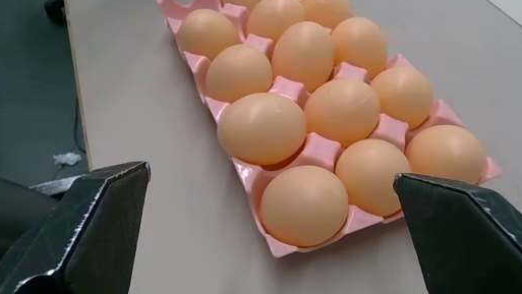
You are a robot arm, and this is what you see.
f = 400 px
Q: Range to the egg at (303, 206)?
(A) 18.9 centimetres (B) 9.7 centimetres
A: (A) 18.9 centimetres
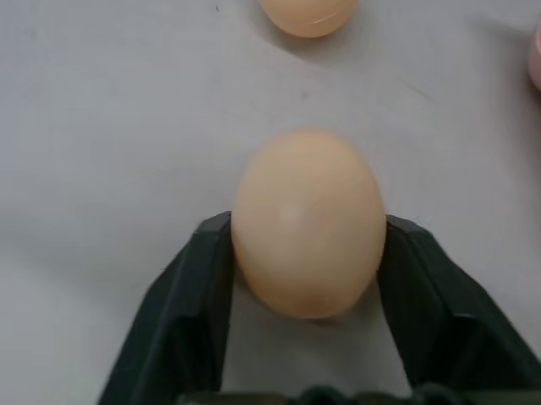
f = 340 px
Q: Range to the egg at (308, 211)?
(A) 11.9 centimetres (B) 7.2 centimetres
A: (B) 7.2 centimetres
